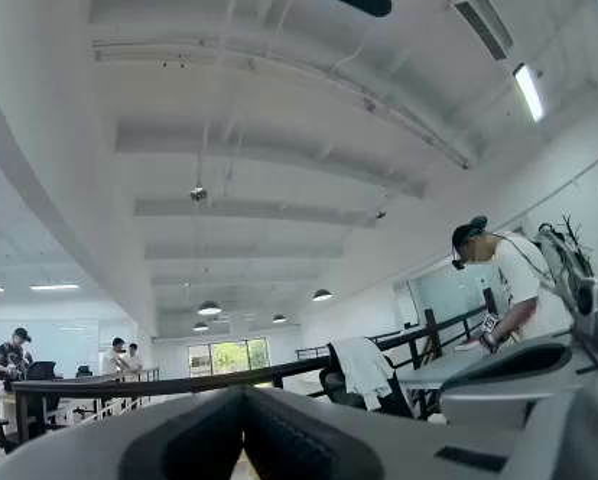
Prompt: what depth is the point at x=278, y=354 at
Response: 18.1 ft

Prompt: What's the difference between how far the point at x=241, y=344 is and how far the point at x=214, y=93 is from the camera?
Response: 10.8 ft

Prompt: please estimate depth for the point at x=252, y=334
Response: 18.4 ft

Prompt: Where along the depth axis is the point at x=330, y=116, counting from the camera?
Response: 9.3 ft

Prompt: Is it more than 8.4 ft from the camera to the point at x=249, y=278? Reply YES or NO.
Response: YES

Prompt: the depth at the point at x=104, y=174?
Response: 6.0 ft

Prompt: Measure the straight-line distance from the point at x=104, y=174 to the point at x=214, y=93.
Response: 5.0 ft

